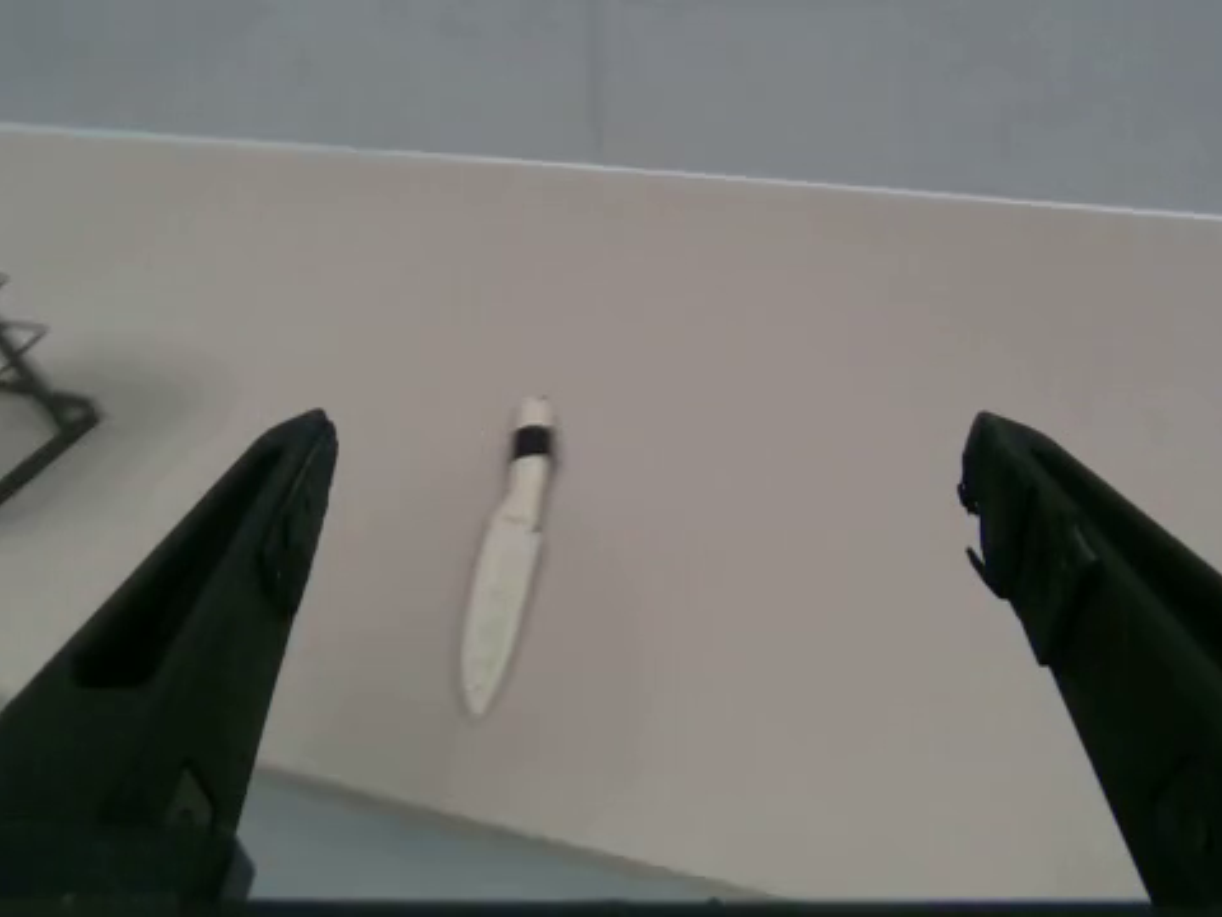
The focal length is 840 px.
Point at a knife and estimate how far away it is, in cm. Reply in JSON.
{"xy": [507, 574], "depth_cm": 40.7}
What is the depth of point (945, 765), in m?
0.333
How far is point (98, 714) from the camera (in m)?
0.071
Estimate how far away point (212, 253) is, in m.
0.636
